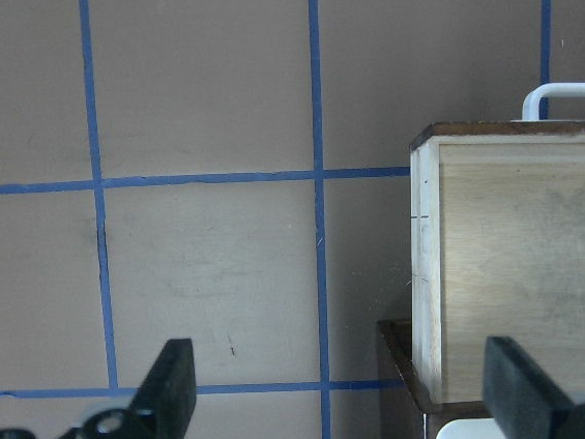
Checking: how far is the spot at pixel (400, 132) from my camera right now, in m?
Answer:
0.516 m
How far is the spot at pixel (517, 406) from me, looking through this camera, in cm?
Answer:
11.7 cm
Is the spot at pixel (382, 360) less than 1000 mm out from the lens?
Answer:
yes
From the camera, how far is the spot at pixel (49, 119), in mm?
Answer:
529 mm
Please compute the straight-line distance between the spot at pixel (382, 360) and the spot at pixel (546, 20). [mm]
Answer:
394 mm
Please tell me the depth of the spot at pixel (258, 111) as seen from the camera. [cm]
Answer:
52.0 cm
